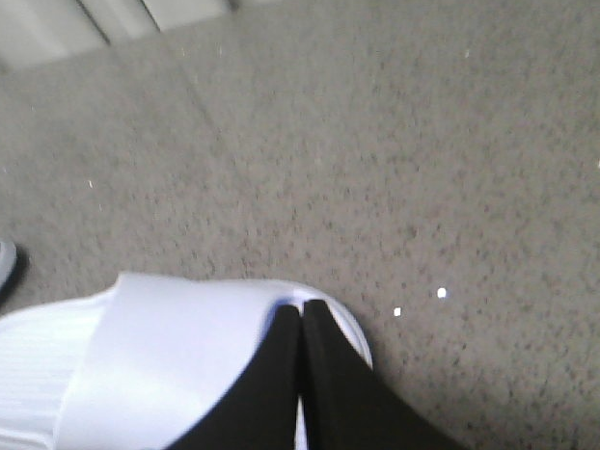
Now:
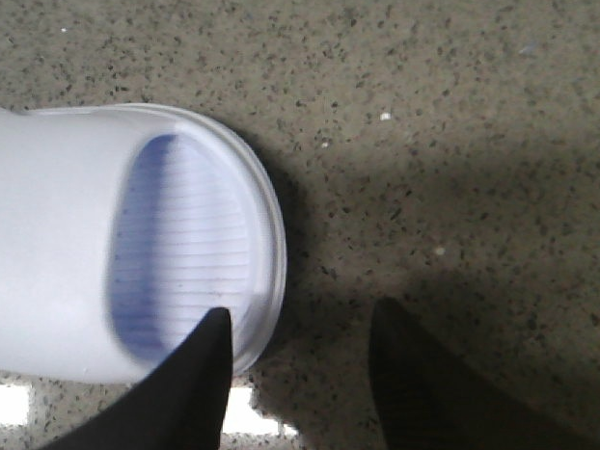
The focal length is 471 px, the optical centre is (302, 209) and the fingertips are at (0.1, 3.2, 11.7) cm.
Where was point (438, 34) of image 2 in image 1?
[475, 241]
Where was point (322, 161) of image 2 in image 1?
[396, 323]
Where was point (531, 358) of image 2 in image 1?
out of view
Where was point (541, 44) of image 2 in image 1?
[550, 249]
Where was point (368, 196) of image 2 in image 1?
[432, 348]
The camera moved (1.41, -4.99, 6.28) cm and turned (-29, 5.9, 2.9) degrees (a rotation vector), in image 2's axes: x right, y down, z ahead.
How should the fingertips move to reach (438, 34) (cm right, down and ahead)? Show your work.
Same point in image 1: (475, 241)
Lens distortion: small
Corrected for the turn = (475, 241) rotated by (29, -5.9, -2.9) degrees = (431, -17)
Parallax in y = -17 - 34 = -51 px
Pixels from centre = -17 - 209 = -226 px
Depth = (focal length * move down - pixels from centre * move ahead) / parallax = (471 * (-4.99) - (-226) * 6.28) / (-51) = (-2350.29 - (-1419.28)) / (-51) = -931.01 / (-51) = 18.3 cm
Right of the camera = (x - centre x) * depth / focal length = (438 - 302) * 18.3 / 471 = 5.3 cm
Down from the camera = (y - centre y) * depth / focal length = (34 - 209) * 18.3 / 471 = -6.8 cm
Offset = (right, down, depth) - fingertips = (5.3, -6.8, 18.3) - (0.1, 3.2, 11.7) = (5.2, -10.0, 6.6) cm
Would the fingertips close on that exact spot? no
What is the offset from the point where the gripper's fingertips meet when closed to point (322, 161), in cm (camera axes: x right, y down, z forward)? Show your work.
Same point in image 1: (396, 323)
Lens distortion: small
Corrected for the turn = (396, 323) rotated by (29, -5.9, -2.9) degrees = (346, 76)
Parallax in y = 76 - 161 = -85 px
Pixels from centre = 76 - 209 = -133 px
Depth = (focal length * move down - pixels from centre * move ahead) / parallax = (471 * (-4.99) - (-133) * 6.28) / (-85) = (-2350.29 - (-835.24)) / (-85) = -1515.05 / (-85) = 17.8 cm
Right of the camera = (x - centre x) * depth / focal length = (322 - 302) * 17.8 / 471 = 0.8 cm
Down from the camera = (y - centre y) * depth / focal length = (161 - 209) * 17.8 / 471 = -1.8 cm
Offset = (right, down, depth) - fingertips = (0.8, -1.8, 17.8) - (0.1, 3.2, 11.7) = (0.7, -5.0, 6.1) cm
Would the fingertips close on that exact spot? no
